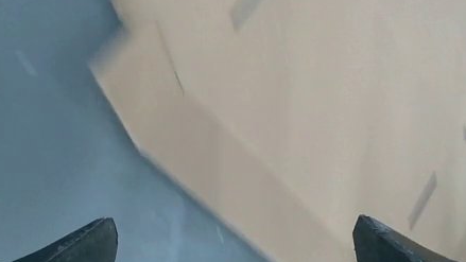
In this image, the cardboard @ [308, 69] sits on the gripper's right.
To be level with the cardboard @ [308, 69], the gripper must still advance 20.0 cm.
